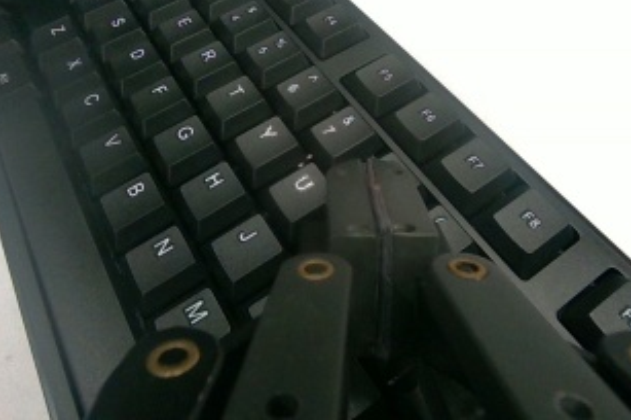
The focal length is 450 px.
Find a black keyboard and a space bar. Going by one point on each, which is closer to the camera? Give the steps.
Black keyboard: pixel (171, 95), depth ≈ 13.4 cm
Space bar: pixel (89, 324), depth ≈ 10.2 cm
Compare the depths: 10.2 < 13.4
Closer to the camera: space bar
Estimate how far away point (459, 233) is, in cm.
10.7
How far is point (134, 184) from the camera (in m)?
0.119
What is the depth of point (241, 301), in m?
0.104
